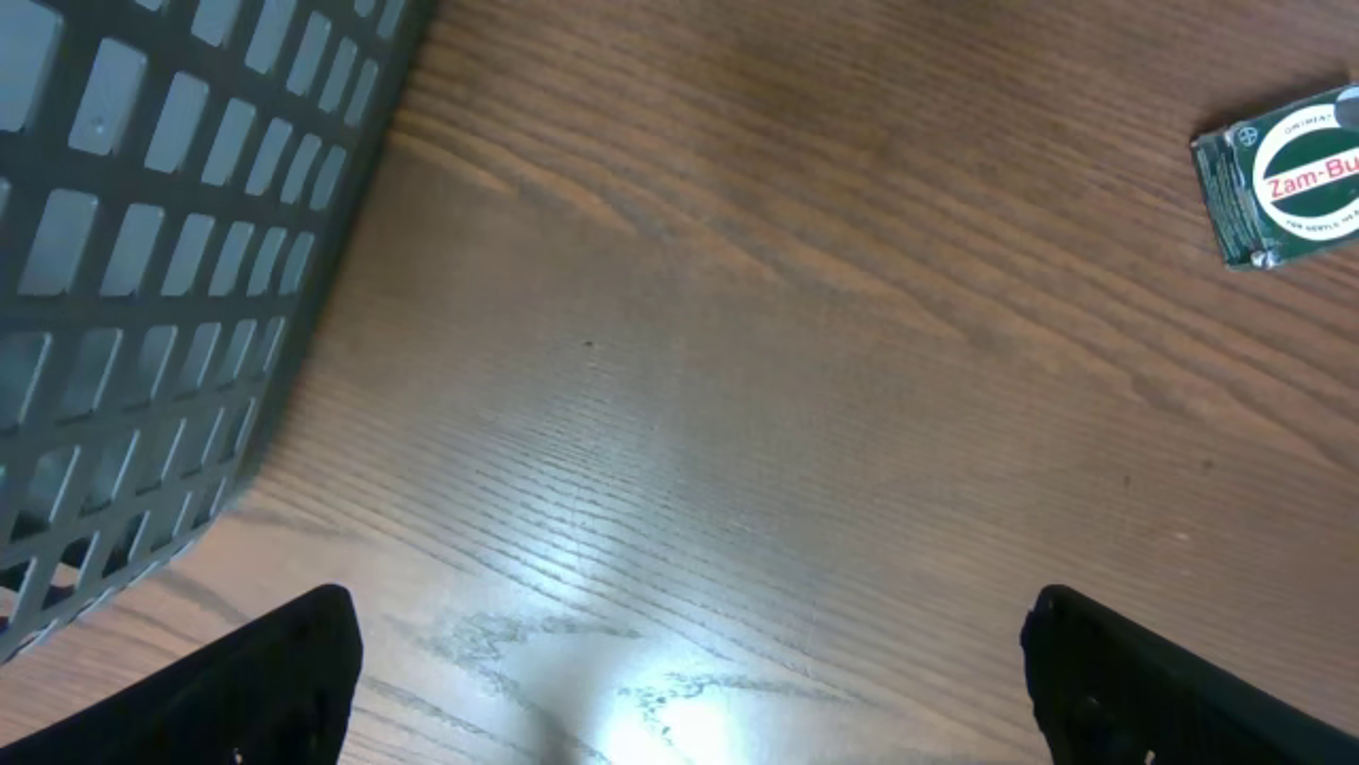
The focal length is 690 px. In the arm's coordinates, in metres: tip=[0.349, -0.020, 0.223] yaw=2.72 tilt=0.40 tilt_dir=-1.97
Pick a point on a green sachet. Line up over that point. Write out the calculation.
Green sachet: pixel (1285, 179)
Where the gripper would land: (688, 427)
Offset right in the image: about 0.249 m
Offset up in the image: about 0.110 m
Image right, in the arm's axes = (cos(yaw), sin(yaw)) = (cos(2.72), sin(2.72)) = (-0.912, 0.409)
Image up, in the arm's axes = (-sin(yaw), cos(yaw)) = (-0.409, -0.912)
Move = offset right * image right + offset up * image up = 0.249 * (-0.912, 0.409) + 0.110 * (-0.409, -0.912) = (-0.272, 0.002) m
New position = tip + move = (0.349, -0.020) + (-0.272, 0.002) = (0.077, -0.018) m
Distance to move = sqrt((-0.272)^2 + 0.002^2) = 0.272 m
Lined up to begin with (within 0.02 m)? 0.272 >= 0.02, so no
